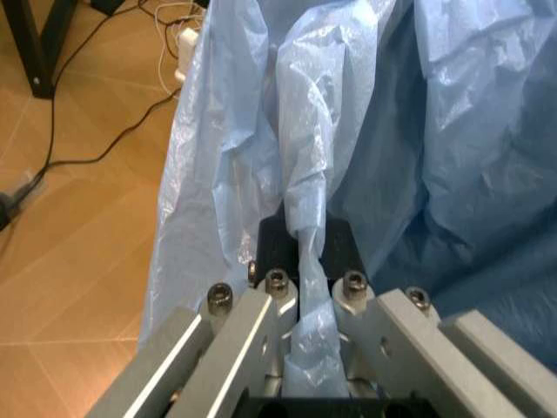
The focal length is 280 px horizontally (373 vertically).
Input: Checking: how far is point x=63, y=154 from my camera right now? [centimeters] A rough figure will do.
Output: 92 cm.
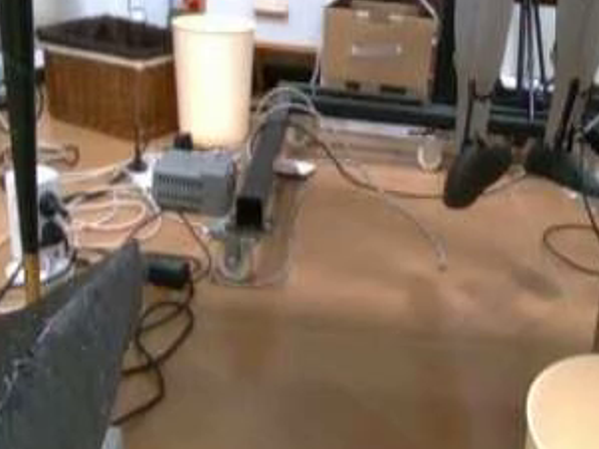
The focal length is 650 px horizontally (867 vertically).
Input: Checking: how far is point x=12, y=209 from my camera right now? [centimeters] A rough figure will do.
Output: 121 cm.
